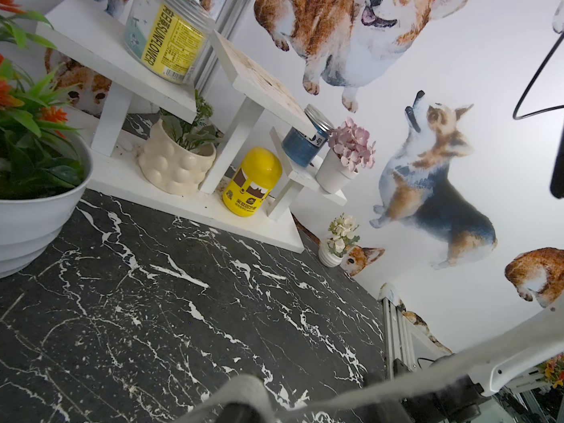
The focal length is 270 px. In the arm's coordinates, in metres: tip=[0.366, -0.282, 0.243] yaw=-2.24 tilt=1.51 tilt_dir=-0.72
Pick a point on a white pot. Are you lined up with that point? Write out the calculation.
White pot: pixel (2, 225)
Spot straight below the gripper: below the picture
Error right in the picture ≈ -0.171 m
Error up in the picture ≈ 0.110 m
Picture right, in the arm's axes = (cos(yaw), sin(yaw)) = (cos(-2.24), sin(-2.24)) = (-0.620, -0.784)
Picture up, in the arm's axes = (-sin(yaw), cos(yaw)) = (0.784, -0.620)
Move = error right × picture right + error up × picture up = -0.171 × (-0.620, -0.784) + 0.110 × (0.784, -0.620) = (0.192, 0.066) m
Goal = tip + move = (0.366, -0.282) + (0.192, 0.066) = (0.558, -0.216) m
Distance to move = √(0.192² + 0.066²) = 0.203 m
Lined up (within 0.02 m)? 0.203 ≥ 0.02, so no
